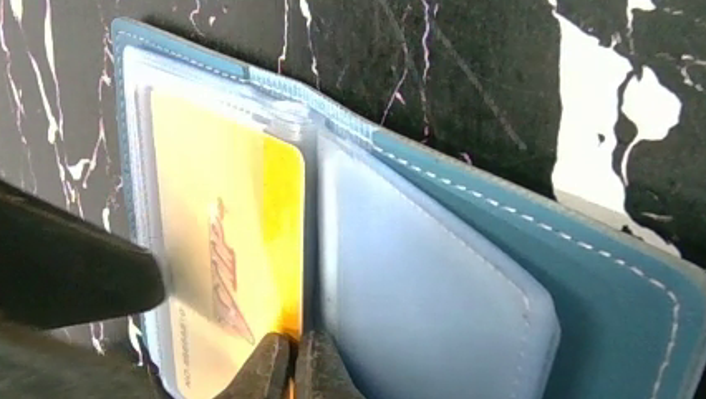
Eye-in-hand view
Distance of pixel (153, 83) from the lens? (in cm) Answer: 17.0
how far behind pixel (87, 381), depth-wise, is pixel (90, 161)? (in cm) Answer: 9.8
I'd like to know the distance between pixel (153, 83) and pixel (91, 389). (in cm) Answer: 7.2
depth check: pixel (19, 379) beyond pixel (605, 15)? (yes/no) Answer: Yes
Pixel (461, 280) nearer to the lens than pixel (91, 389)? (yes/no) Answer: Yes
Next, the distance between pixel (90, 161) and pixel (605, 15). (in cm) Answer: 18.6
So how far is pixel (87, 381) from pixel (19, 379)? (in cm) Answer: 1.3
